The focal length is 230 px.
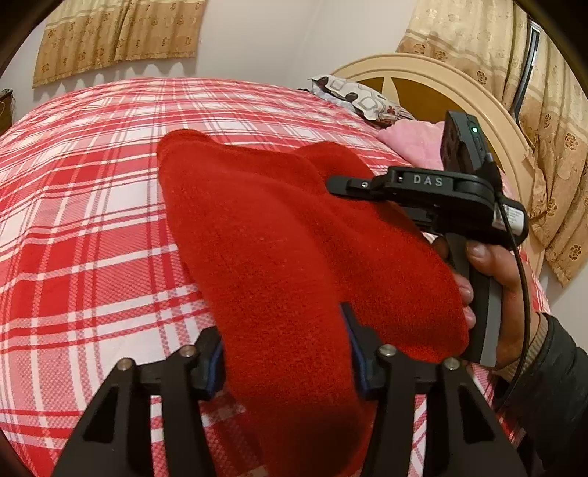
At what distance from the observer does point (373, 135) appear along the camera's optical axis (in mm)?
657

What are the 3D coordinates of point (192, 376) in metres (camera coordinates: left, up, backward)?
(0.034, -0.045, -0.066)

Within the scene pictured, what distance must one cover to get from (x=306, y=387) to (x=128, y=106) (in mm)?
619

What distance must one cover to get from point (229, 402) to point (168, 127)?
39.1 centimetres

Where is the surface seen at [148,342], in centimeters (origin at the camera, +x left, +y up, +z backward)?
(8.1, -5.4, -10.5)

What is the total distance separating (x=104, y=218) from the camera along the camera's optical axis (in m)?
0.148

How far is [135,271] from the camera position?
0.131 m

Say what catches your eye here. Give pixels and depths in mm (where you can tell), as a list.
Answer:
- red knit garment [279,239]
- cream headboard [422,70]
- pink cloth [415,141]: 587 mm
- red-and-white plaid bed [85,220]
- patterned pillow [359,97]: 830 mm

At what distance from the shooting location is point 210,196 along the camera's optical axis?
4.90 inches

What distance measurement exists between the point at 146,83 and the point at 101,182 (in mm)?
789

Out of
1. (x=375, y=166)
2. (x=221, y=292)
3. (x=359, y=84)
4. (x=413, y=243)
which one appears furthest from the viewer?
(x=359, y=84)

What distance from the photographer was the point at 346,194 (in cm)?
16.5

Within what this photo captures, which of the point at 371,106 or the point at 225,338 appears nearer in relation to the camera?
the point at 225,338

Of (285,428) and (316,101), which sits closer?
(285,428)

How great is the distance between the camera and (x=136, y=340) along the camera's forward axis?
0.102 metres

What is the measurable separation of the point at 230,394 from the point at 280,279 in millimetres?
70

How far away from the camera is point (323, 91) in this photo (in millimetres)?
1011

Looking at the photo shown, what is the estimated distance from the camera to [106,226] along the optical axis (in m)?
0.144
